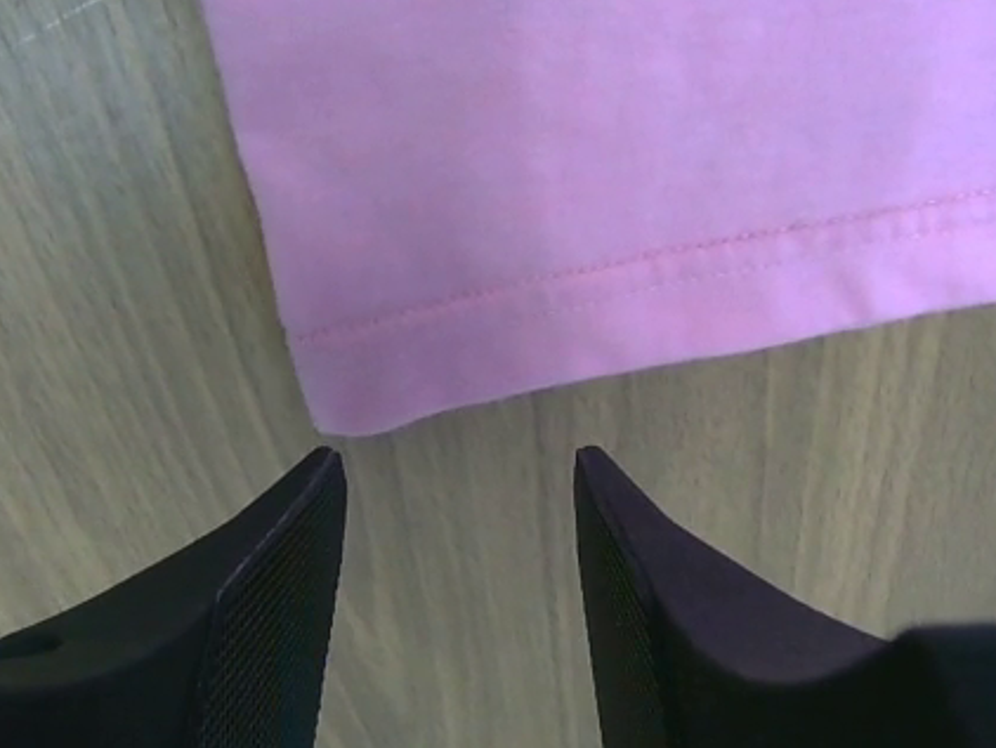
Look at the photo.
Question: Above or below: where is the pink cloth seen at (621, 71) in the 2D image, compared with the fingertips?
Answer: above

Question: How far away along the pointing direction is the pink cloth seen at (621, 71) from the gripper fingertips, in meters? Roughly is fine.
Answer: 0.04

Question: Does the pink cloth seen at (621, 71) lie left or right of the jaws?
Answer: right

